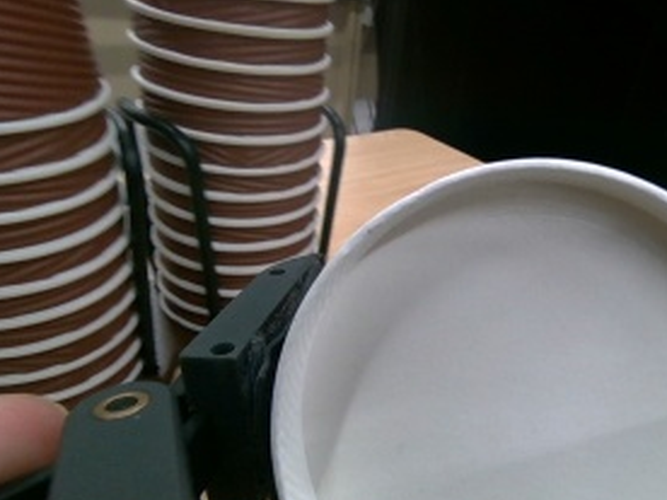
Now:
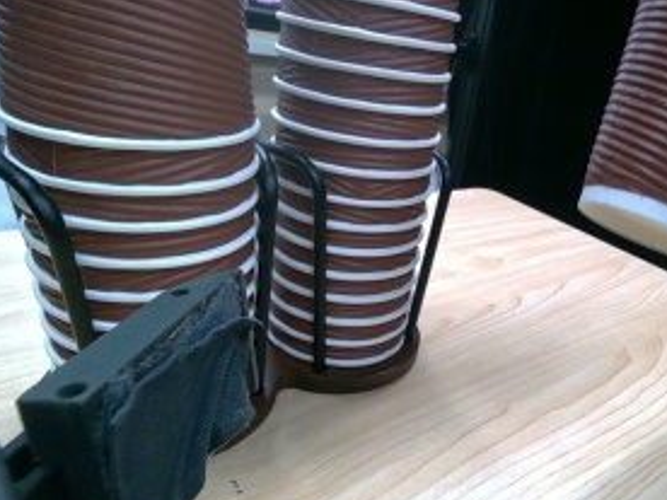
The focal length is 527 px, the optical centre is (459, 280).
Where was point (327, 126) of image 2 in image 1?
[192, 91]
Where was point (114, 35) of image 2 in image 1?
out of view
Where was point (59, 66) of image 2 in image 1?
out of view
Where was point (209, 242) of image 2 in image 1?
[59, 230]
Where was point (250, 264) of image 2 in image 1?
[121, 245]
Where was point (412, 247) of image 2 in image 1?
[308, 210]
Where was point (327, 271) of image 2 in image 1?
[213, 243]
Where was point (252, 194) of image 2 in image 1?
[110, 172]
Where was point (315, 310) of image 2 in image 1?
[207, 284]
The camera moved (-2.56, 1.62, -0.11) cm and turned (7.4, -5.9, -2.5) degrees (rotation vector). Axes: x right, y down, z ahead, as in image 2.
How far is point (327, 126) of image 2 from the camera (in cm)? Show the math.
Same point in image 1: (192, 91)
Lens distortion: small
With the camera's turn undone = (192, 91) rotated by (-7.4, 5.9, 2.5) degrees = (272, 162)
Parallax in x = 272 − 327 = -55 px
Pixels from centre = 272 − 459 = -187 px
Depth = (focal length × move right − pixels from centre × move ahead) ÷ parallax = (527 × (-2.56) − (-187) × (-0.11)) ÷ (-55) = (-1349.12 − 20.57) ÷ (-55) = -1369.69 ÷ (-55) = 24.9 cm
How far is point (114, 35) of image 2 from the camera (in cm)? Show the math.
Same point in image 1: out of view, so can't triangulate
Depth by eye ≈ 16.0 cm
